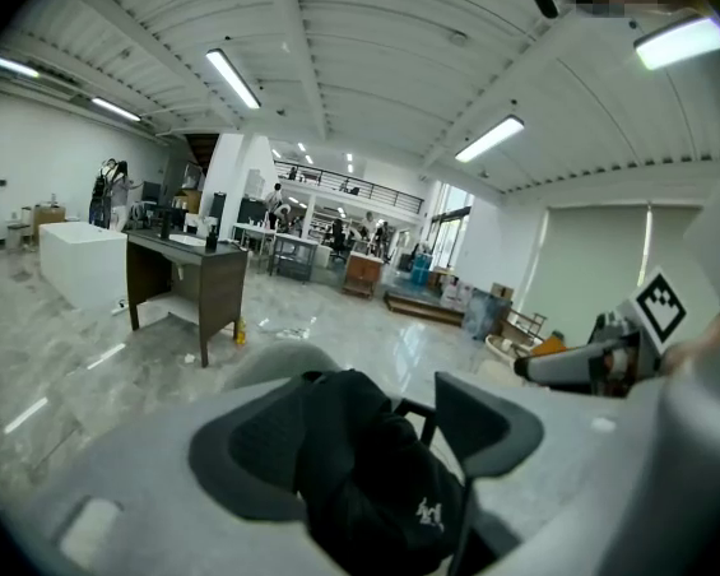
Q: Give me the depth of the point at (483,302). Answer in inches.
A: The depth is 113.3 in.
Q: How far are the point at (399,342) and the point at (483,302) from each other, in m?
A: About 1.784 m.
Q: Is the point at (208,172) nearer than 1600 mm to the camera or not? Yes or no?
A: No
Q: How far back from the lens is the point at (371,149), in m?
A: Depth: 3.077 m.
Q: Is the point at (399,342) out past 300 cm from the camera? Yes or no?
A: No
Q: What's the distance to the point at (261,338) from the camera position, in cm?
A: It's roughly 153.9 cm from the lens.
